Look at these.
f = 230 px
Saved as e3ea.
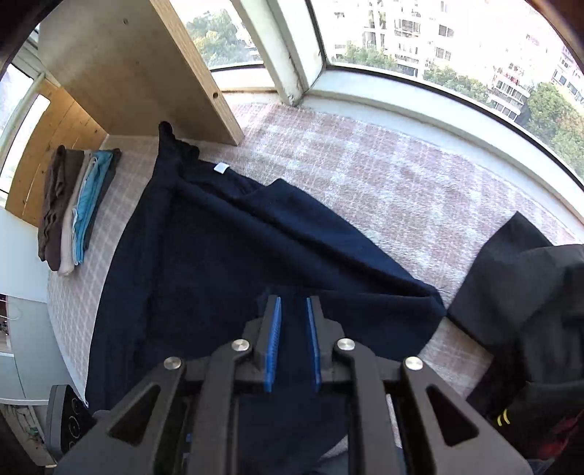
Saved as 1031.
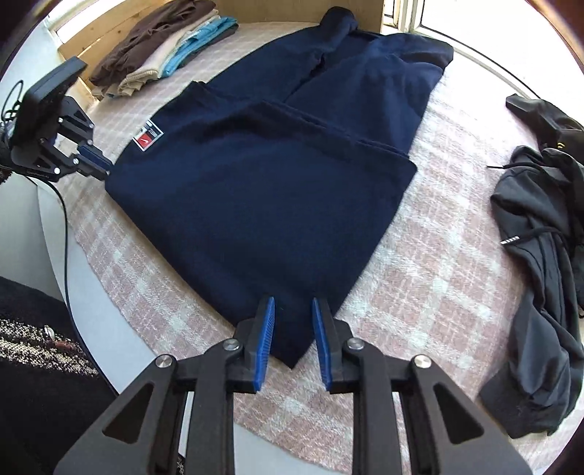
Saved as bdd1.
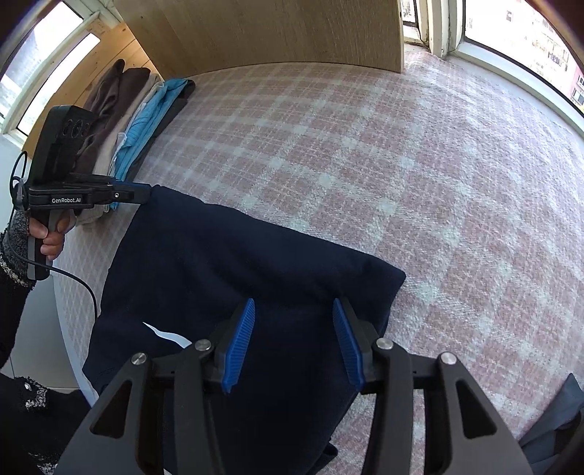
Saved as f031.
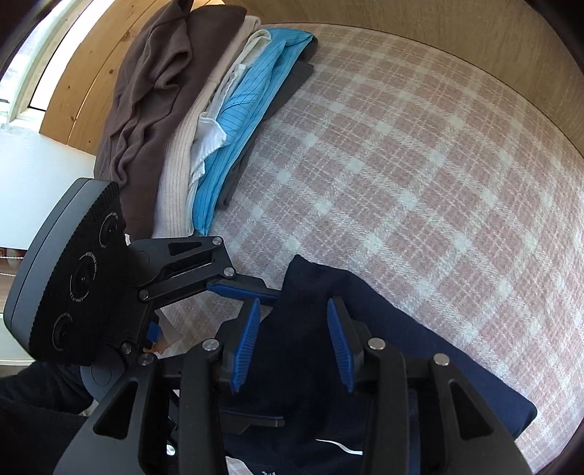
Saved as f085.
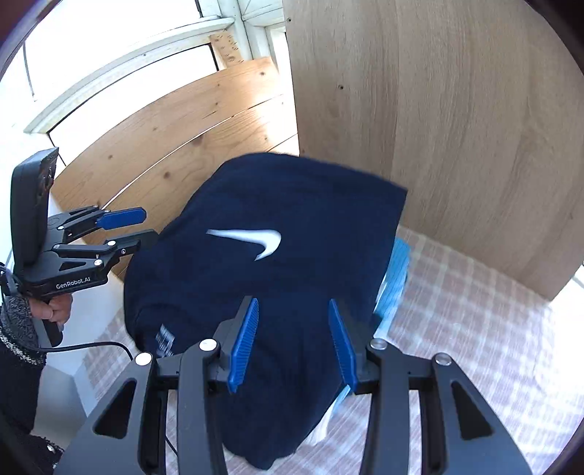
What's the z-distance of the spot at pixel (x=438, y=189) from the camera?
Close to 263 mm.
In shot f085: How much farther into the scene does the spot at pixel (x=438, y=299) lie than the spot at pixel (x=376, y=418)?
It's 206 mm deeper.
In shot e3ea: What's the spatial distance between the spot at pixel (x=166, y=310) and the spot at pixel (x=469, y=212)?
Just about 309 mm.
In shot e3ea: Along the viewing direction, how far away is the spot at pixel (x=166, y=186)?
Somewhere near 229 mm.
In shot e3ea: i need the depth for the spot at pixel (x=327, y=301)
It's about 156 mm away.
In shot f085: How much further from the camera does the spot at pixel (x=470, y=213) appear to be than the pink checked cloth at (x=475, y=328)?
43 mm more distance.
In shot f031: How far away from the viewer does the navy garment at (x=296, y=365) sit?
Somewhere near 141 mm.
